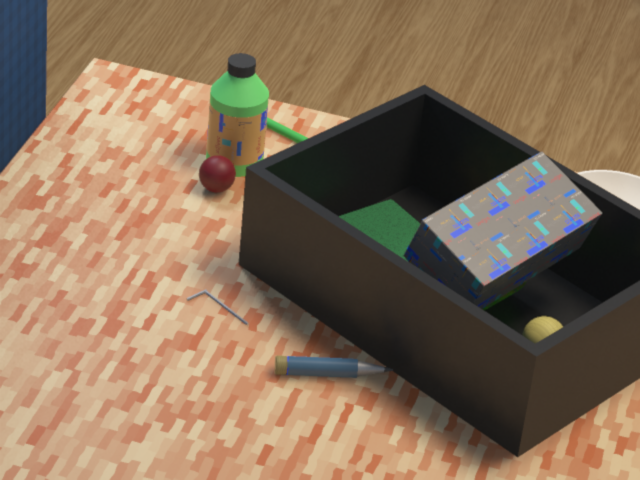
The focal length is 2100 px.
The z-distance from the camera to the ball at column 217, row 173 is 222 cm.
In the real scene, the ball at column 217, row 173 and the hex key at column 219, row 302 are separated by 19 cm, point to point.
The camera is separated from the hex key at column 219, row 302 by 208 cm.
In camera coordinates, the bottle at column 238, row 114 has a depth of 222 cm.
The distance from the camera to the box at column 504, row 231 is 201 cm.
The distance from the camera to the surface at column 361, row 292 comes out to 201 cm.
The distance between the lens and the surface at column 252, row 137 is 225 cm.
